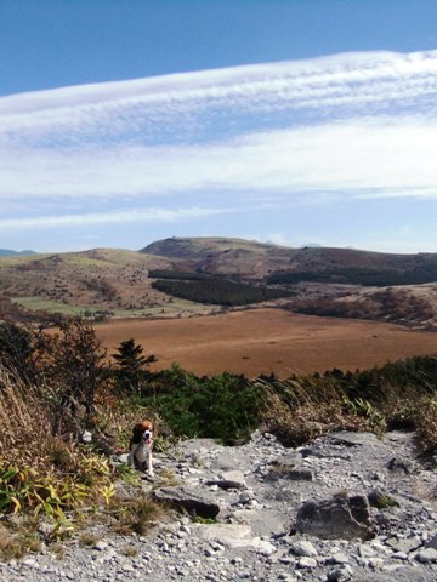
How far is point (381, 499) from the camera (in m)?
5.258
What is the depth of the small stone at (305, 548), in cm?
443.0
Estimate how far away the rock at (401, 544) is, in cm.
452.0
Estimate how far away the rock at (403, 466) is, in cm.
628.1
